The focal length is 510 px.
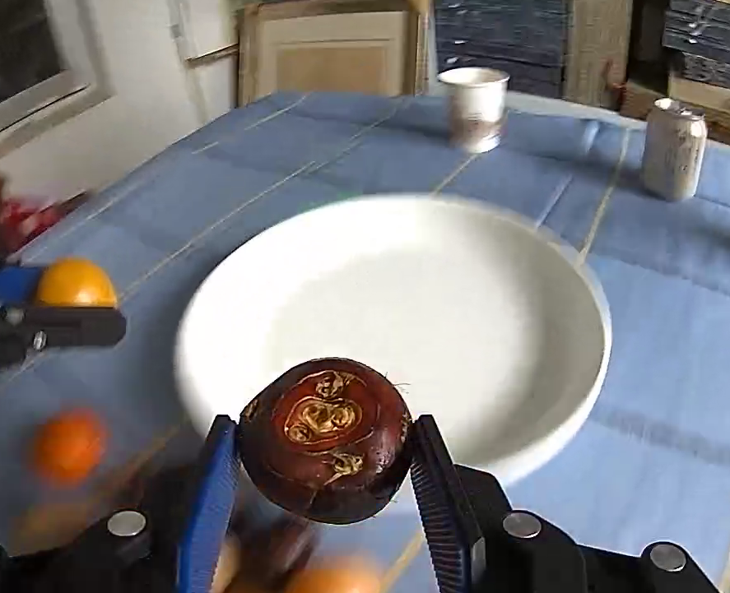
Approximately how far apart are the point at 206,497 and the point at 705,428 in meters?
0.287

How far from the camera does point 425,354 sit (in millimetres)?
309

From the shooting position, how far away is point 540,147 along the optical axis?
54.8cm

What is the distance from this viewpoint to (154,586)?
62 millimetres

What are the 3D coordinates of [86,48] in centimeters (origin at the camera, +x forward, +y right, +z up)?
(119.9, -80.9, 74.1)

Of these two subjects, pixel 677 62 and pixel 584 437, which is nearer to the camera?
pixel 584 437

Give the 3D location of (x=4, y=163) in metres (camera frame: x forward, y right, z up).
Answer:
(1.061, -0.947, 0.360)

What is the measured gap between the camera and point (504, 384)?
285 mm

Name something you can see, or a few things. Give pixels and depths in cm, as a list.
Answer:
- dark brown round fruit (324, 452): 11.1 cm

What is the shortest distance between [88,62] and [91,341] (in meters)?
1.452

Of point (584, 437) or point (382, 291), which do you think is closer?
point (584, 437)

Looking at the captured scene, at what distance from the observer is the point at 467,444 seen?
25.5 centimetres

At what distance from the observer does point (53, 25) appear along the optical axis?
110.9 centimetres

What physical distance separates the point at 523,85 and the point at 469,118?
3.075ft

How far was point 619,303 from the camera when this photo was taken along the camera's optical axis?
0.337 meters

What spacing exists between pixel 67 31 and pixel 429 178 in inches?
50.71

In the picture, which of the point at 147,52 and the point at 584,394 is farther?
the point at 147,52

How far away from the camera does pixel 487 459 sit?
0.759 feet
